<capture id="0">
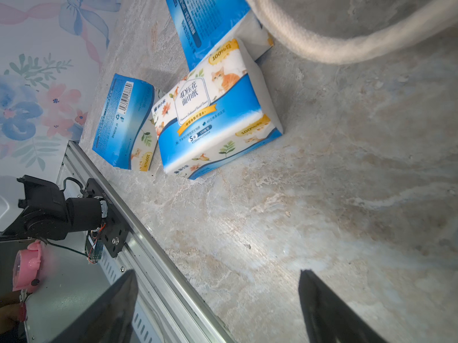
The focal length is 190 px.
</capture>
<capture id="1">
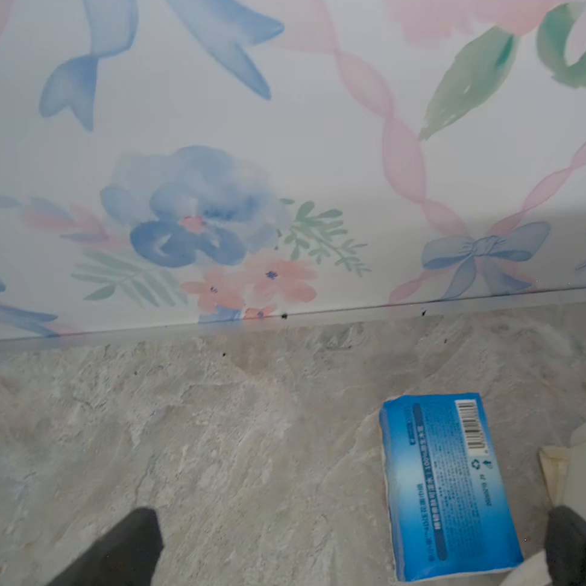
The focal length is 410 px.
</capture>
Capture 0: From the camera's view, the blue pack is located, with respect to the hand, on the left.
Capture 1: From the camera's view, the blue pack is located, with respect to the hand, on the right.
